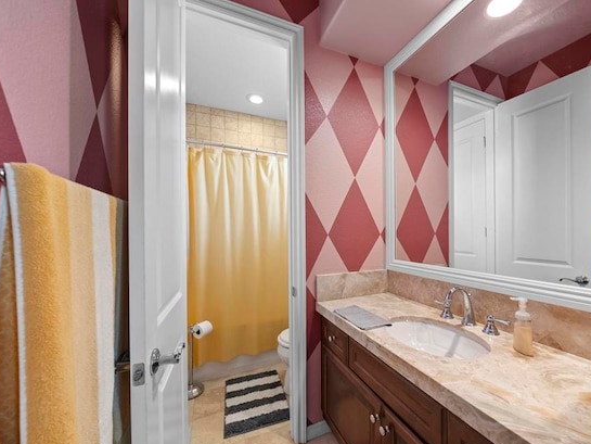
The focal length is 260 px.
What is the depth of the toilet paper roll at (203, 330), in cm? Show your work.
Edges: (191, 334), (212, 323)
Actual span ≈ 16.8 cm
Span in the image = √((212 − 191)² + (334 − 323)²) = 24 px
Distance = focal length × actual span / span in the image = 260 × 16.8 / 24 = 182.0 cm
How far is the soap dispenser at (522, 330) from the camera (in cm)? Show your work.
Edges: (521, 296), (524, 355)
Actual span ≈ 19.3 cm
Span in the image = √((524 − 521)² + (355 − 296)²) = 59 px
Distance = focal length × actual span / span in the image = 260 × 19.3 / 59 = 85.1 cm
